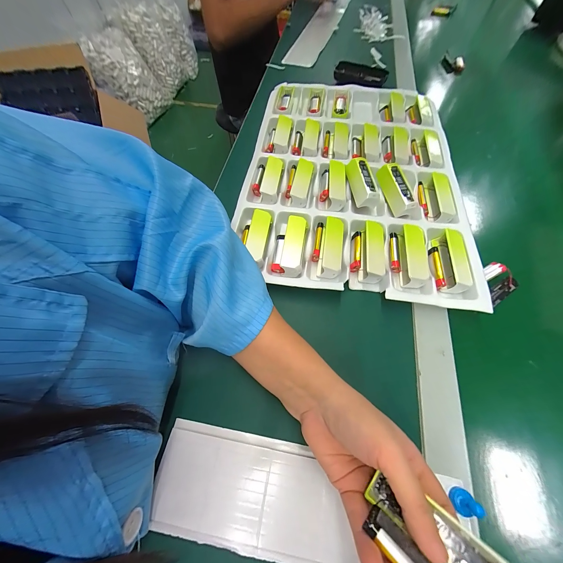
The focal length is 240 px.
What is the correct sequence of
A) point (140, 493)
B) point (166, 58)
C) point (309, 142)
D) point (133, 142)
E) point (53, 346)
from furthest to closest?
point (166, 58) > point (309, 142) > point (133, 142) > point (140, 493) > point (53, 346)

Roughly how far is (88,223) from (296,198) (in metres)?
0.248

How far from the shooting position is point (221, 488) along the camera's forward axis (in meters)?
0.205

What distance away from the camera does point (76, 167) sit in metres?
0.161

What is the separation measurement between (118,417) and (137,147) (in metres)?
0.212

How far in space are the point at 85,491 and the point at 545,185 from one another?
3.592 ft

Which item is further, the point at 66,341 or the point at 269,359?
the point at 269,359

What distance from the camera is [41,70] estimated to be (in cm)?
107.2

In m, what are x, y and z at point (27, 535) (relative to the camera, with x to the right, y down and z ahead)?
(-0.128, 0.128, 0.119)

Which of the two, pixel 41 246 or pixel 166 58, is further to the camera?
pixel 166 58

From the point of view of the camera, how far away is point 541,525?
48.0 centimetres

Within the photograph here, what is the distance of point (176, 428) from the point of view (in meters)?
0.227

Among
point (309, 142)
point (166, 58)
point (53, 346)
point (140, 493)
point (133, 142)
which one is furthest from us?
point (166, 58)

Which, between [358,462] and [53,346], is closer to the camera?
[53,346]

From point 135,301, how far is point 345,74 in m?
0.614

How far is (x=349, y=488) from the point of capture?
177 mm

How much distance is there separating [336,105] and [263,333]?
45.5 cm

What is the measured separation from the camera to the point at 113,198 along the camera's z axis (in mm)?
172

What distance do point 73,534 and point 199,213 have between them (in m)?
0.235

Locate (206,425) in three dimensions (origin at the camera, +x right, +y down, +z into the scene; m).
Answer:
(-0.073, 0.140, 0.231)

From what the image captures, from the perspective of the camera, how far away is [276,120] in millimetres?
423

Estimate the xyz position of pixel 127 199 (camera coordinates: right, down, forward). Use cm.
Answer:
(-11.9, -6.3, 18.3)

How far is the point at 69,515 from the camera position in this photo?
133 mm
